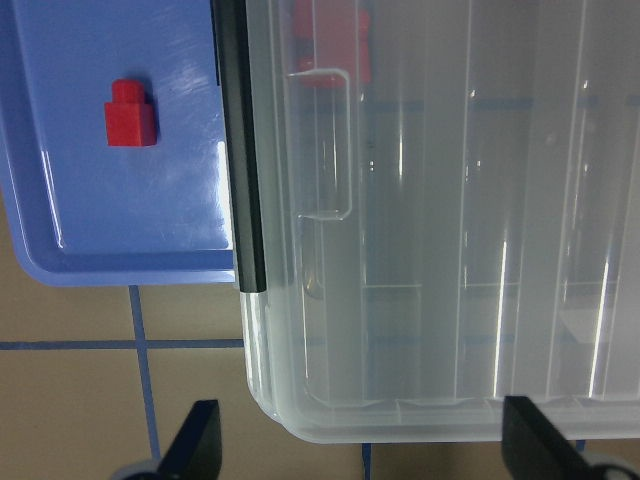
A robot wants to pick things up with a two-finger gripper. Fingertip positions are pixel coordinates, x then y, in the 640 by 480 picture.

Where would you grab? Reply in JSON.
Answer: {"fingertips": [[95, 116], [174, 119]]}

